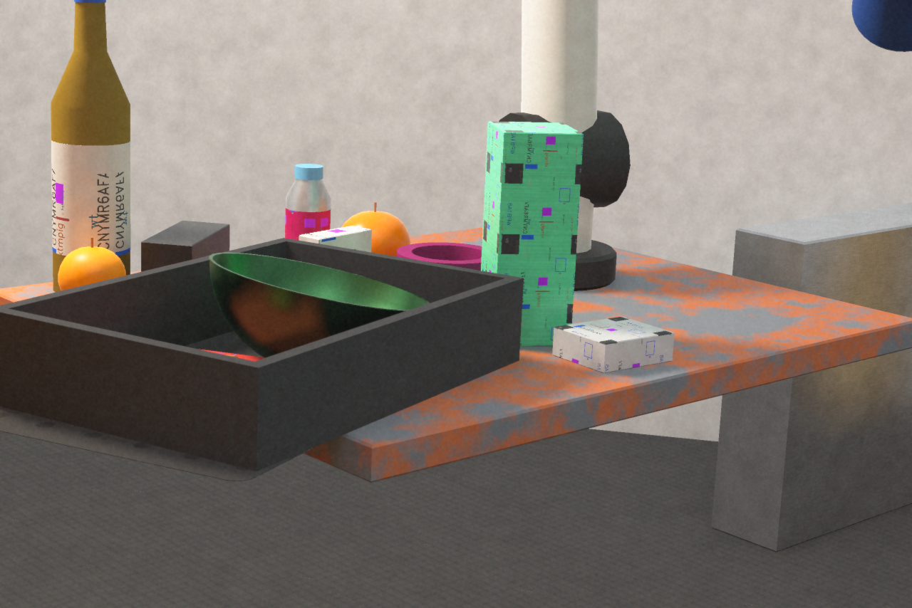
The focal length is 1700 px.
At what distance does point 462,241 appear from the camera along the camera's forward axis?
2020 mm

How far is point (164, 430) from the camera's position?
1.219m

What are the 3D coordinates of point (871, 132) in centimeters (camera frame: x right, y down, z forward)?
(90.2, -37.4, 368.3)

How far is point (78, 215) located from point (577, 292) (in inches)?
20.36

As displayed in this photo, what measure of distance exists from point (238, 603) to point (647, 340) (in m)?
1.572

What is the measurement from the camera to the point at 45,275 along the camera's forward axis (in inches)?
162.82

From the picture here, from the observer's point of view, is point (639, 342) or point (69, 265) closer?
point (639, 342)

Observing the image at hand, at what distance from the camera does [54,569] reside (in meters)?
3.002

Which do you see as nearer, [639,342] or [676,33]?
[639,342]

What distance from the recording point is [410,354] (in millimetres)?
1337

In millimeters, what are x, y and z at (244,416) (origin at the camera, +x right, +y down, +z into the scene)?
(-147, 78, 1178)

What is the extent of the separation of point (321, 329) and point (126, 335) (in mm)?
171

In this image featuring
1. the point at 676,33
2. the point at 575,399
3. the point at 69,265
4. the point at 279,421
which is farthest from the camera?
the point at 676,33

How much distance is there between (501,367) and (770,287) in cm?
48.2

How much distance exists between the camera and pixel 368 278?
1.504 meters

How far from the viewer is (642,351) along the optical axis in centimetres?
149.5

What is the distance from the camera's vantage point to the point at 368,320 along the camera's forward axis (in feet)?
4.410
